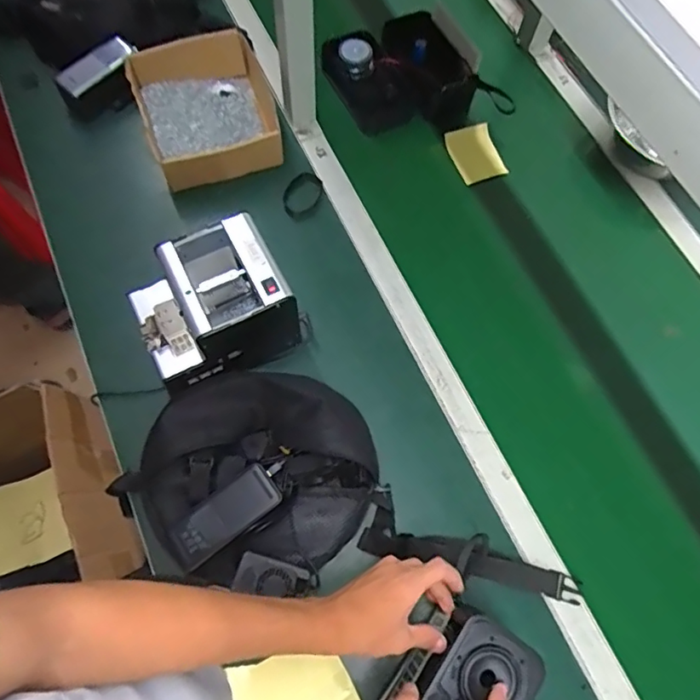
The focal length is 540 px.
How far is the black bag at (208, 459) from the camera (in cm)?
64.7
